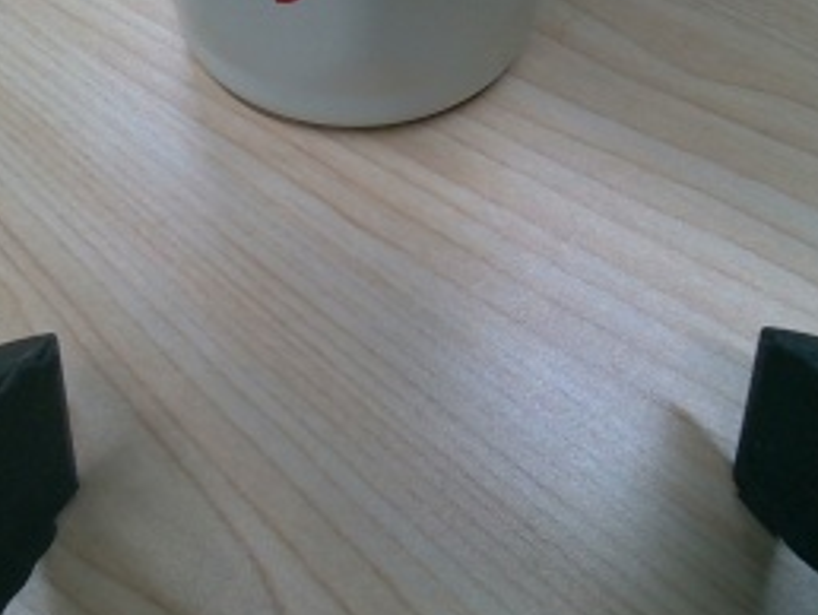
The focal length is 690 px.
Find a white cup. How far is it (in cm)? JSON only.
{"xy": [356, 23], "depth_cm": 9.8}
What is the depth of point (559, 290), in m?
0.106
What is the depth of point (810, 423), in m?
0.070
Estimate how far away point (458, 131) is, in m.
0.120
